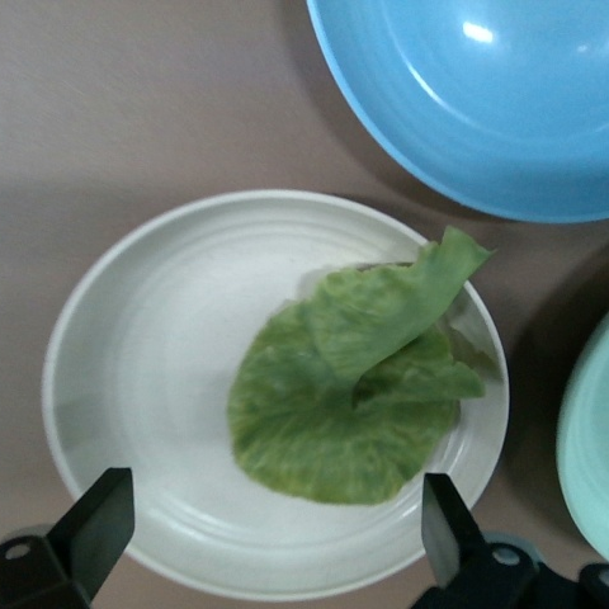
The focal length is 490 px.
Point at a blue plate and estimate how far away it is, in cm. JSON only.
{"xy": [541, 111], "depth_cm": 18.9}
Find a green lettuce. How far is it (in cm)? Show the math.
Pixel: (349, 387)
Opposite edges: (293, 303), (450, 428)
Apparent size = √((450 - 293)² + (428 - 303)²) = 201 px
True size ≈ 9.0 cm
Depth = focal length · true size / apparent size = 490 · 9.0 / 201 = 21.9 cm
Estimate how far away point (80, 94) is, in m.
0.189
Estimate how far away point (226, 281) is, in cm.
20.9
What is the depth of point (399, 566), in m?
0.239
